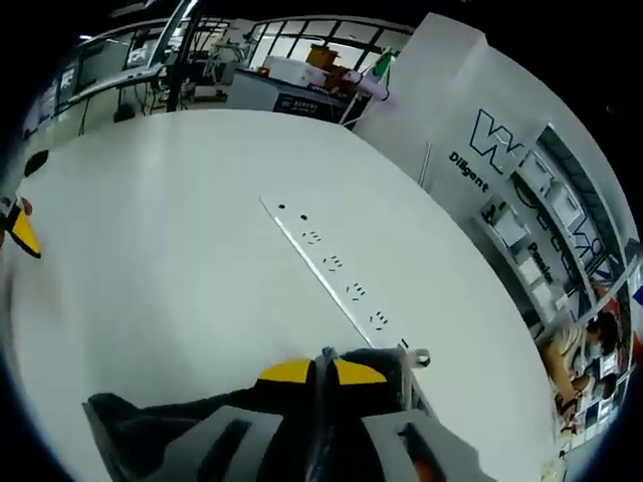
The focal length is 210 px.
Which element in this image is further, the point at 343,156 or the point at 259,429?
the point at 343,156

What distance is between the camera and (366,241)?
0.295m

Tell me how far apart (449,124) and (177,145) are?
2223 millimetres

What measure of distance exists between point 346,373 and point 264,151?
0.386 metres

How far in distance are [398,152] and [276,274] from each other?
7.474 ft

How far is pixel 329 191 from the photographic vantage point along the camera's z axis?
34.3cm

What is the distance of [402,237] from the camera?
35.0cm

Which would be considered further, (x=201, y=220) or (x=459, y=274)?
(x=459, y=274)

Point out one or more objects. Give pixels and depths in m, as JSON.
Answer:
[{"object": "power strip", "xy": [332, 266], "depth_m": 0.237}]

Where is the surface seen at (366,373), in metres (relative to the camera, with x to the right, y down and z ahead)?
(0.021, 0.056, 0.090)

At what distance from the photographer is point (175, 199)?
200 mm

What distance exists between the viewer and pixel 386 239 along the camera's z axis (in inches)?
12.68

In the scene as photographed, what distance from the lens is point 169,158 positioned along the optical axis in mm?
239

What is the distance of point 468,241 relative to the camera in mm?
538

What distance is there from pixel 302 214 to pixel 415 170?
2105 mm

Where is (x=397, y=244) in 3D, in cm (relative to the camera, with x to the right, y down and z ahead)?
(11.9, -2.2, 32.6)

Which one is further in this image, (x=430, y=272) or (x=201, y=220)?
(x=430, y=272)

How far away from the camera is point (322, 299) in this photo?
0.669 feet
